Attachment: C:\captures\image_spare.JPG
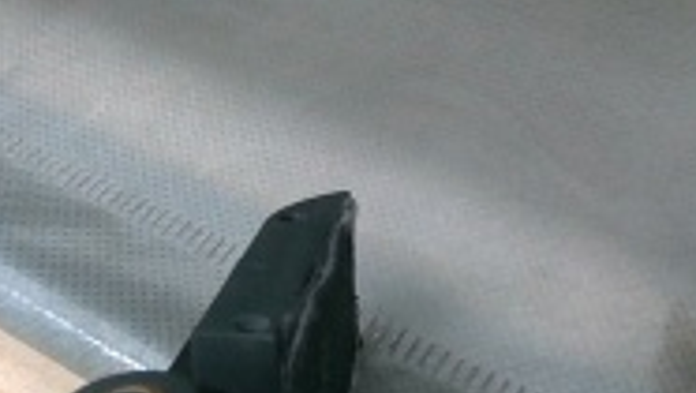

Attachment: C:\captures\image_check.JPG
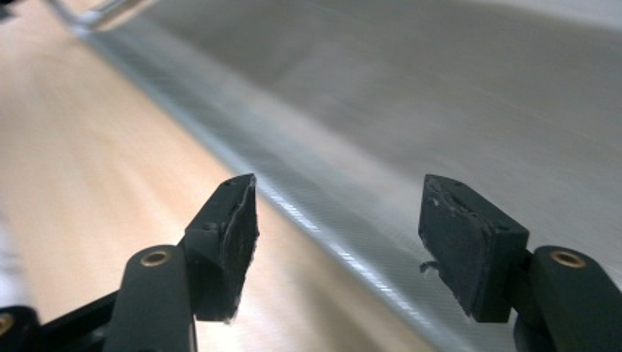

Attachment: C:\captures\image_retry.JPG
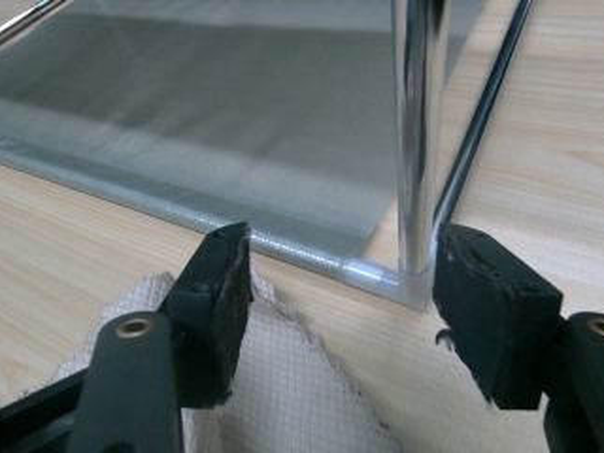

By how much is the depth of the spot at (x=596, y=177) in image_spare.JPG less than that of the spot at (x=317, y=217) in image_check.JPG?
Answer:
3cm
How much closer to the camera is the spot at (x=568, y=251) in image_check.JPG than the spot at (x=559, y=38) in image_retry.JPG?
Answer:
18cm
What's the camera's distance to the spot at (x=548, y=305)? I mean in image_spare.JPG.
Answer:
10cm
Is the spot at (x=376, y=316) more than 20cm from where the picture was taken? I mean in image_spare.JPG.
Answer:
no
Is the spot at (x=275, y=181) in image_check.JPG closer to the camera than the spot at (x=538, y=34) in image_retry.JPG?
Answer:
yes
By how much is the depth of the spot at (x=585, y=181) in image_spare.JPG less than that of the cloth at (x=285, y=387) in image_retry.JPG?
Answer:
4cm
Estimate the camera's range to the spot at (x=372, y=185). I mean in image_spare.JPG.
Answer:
12cm
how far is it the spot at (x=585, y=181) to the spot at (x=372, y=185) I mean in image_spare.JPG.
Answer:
3cm
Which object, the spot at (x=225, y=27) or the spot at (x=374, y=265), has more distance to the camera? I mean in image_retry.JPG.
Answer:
the spot at (x=225, y=27)
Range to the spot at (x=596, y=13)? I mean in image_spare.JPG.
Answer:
14cm
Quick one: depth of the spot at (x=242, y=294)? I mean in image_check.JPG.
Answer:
13cm
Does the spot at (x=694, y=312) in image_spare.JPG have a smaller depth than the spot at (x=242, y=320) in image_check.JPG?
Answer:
yes
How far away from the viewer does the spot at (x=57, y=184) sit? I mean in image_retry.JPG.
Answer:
26cm
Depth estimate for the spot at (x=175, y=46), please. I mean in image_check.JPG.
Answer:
25cm
